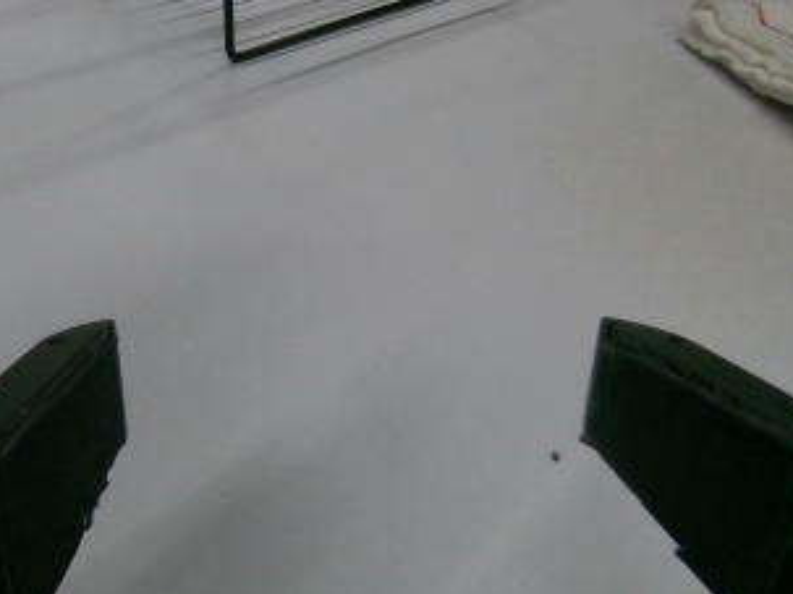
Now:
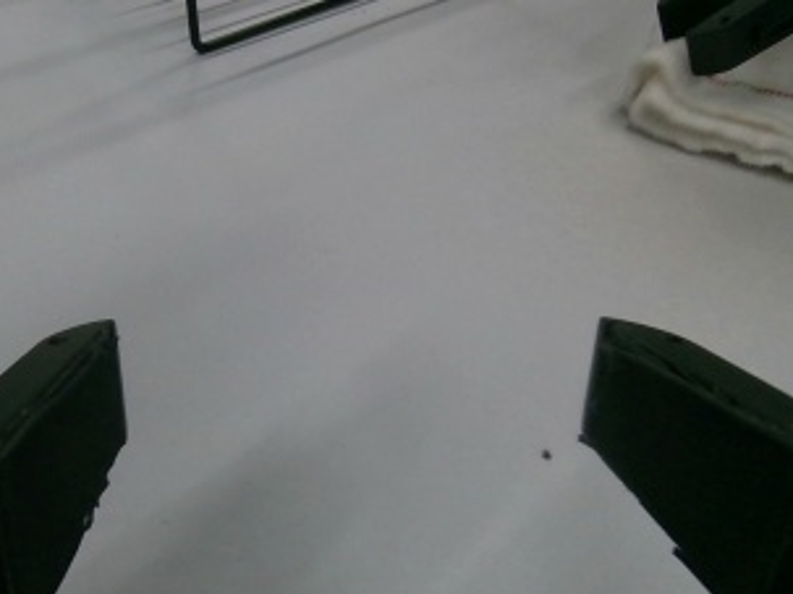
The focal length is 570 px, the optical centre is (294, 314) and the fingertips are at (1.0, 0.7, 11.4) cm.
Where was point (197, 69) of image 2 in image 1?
[230, 77]
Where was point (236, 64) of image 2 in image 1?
[271, 72]
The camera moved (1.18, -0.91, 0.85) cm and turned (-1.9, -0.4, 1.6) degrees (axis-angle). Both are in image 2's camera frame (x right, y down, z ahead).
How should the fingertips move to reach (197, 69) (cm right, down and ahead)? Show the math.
Same point in image 1: (230, 77)
Lens distortion: small
With the camera's turn undone = (230, 77) rotated by (1.9, 0.4, -1.6) degrees = (226, 57)
Shift in x = 226 - 197 = 29 px
Pixels from centre = 226 - 294 = -68 px
Depth = (focal length * move right - pixels from centre * move ahead) / shift = (570 * 1.18 - (-68) * 0.85) / 29 = (672.6 - (-57.8)) / 29 = 730.4 / 29 = 25.2 cm
Right of the camera = (x - centre x) * depth / focal length = (197 - 294) * 25.2 / 570 = -4.3 cm
Down from the camera = (y - centre y) * depth / focal length = (69 - 314) * 25.2 / 570 = -10.8 cm
From the fingertips = (right, down, depth) - fingertips = (-4.3, -10.8, 25.2) - (1.0, 0.7, 11.4) = (-5.3, -11.5, 13.8) cm
Between the fingers? no
